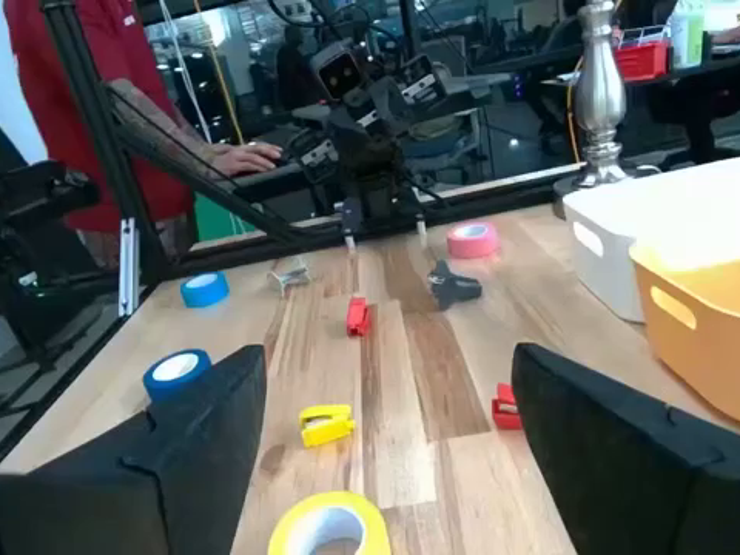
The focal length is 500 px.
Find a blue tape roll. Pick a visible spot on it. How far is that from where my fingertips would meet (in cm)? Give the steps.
Where the fingertips would meet: pixel (397, 362), depth ≈ 10.9 cm
Blue tape roll: pixel (174, 372), depth ≈ 45.5 cm
Forward = object depth − fingertip depth = 45.5 − 10.9 = 34.6 cm
Right of the fingertips ≈ -17.0 cm
Down from the fingertips ≈ 6.9 cm
Distance = √(forward² + right² + down²) = √(34.6² + (-17.0)² + 6.9²) = 39.2 cm
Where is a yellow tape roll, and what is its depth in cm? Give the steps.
Location: (335, 515)
Edge pixels: (278, 523), (384, 523)
Size in the image = 384 − 278 = 106 px
Real size ≈ 5.9 cm
Depth = focal length × real size ÷ size in the image = 500 × 5.9 ÷ 106 = 27.8 cm
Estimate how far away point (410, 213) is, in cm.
74.2
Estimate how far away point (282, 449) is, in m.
0.366
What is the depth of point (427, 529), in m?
0.279
